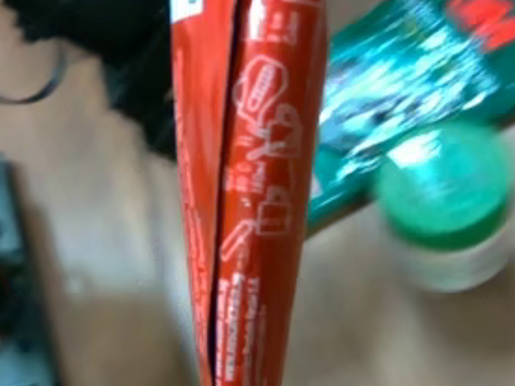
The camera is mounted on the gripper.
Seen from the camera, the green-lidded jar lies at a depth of twenty-nine centimetres.
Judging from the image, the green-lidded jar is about ten centimetres long.
